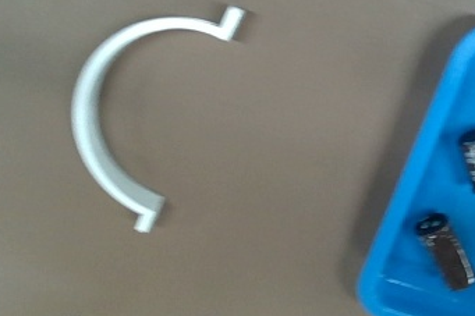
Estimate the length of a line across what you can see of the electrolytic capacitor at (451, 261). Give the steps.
Real size ~ 6.7 cm
Endpoints: (427, 216), (465, 287)
Apparent size = sqrt((465 - 427)**2 + (287 - 216)**2) = 81 px
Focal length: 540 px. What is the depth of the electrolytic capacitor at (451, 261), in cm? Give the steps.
Distance = focal length * real size / apparent size = 540 * 6.7 / 81 = 44.7 cm
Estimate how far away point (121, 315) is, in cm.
50.4
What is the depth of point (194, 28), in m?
0.394
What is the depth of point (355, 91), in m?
0.428
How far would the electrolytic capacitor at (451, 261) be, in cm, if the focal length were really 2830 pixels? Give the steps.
Distance = focal length * real size / apparent size = 2830 * 6.7 / 81 = 234.1 cm
